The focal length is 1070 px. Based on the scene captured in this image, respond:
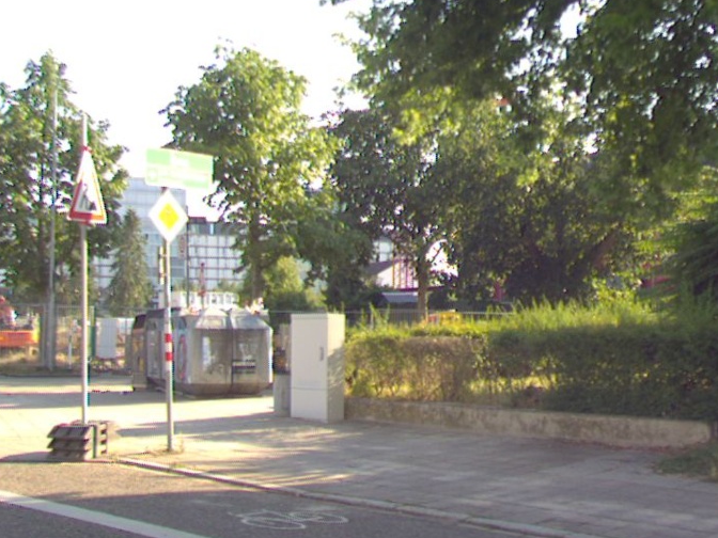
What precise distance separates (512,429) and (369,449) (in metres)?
1.81

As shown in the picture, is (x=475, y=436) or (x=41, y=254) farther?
(x=41, y=254)

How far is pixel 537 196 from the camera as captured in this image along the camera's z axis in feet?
87.8

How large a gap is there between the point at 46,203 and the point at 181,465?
24.9m

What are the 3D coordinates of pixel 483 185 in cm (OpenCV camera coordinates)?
(339, -217, 2854)

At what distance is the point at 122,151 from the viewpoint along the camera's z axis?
34403 mm

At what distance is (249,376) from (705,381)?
32.9ft

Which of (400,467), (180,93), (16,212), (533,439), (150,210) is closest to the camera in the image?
(400,467)

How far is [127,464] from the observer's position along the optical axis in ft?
36.1

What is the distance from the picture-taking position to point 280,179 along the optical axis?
26.2m

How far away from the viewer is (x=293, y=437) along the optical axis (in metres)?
13.2

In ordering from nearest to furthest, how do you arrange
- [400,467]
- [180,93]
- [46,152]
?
[400,467]
[180,93]
[46,152]

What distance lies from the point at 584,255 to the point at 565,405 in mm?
15839

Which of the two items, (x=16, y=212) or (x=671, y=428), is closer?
(x=671, y=428)

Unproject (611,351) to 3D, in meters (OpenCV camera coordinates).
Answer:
(2.84, 0.90, 11.75)

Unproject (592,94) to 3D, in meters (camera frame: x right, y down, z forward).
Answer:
(2.79, -2.01, 12.56)

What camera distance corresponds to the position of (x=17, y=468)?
10.7m

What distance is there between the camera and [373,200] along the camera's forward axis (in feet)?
116

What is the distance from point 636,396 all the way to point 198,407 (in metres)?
8.53

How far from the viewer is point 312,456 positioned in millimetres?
11519

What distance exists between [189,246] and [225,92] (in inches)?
143

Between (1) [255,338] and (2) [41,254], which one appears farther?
(2) [41,254]

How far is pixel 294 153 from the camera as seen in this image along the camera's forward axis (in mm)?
24250
